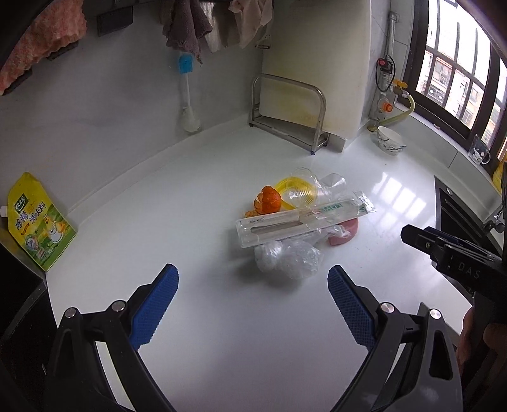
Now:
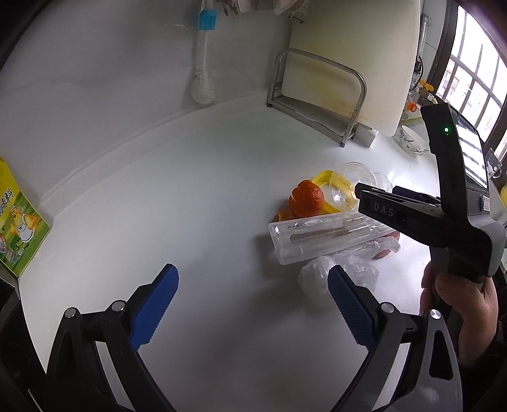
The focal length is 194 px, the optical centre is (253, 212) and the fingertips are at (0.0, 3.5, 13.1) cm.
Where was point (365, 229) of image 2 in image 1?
[315, 220]
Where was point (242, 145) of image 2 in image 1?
[223, 163]
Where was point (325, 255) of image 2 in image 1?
[276, 240]
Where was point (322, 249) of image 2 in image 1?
[275, 236]
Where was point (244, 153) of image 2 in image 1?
[224, 169]
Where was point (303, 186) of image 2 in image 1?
[264, 190]
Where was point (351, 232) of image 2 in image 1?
[302, 223]
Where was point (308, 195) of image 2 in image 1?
[268, 197]
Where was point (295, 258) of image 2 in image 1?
[252, 243]
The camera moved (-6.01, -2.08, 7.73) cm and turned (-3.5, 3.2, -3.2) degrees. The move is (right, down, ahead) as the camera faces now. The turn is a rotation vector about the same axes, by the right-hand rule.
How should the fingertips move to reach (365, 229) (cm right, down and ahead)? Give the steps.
Match in image 1: (315, 220)
Lens distortion: too large to triangulate
Depth by eye ≈ 21.7 cm
Right of the camera ≈ 14.2 cm
Down from the camera ≈ 2.1 cm
Offset = (right, down, depth) - fingertips = (14.2, 2.1, 21.7) - (0.0, 3.5, 13.1) = (14.2, -1.4, 8.6) cm
Between the fingers? no
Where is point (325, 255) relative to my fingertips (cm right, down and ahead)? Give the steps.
Match in image 1: (276, 240)
Lens distortion: too large to triangulate
Depth by eye ≈ 19.1 cm
Right of the camera ≈ 7.6 cm
Down from the camera ≈ 4.5 cm
Offset = (right, down, depth) - fingertips = (7.6, 4.5, 19.1) - (0.0, 3.5, 13.1) = (7.6, 1.0, 6.0) cm
Between the fingers? no
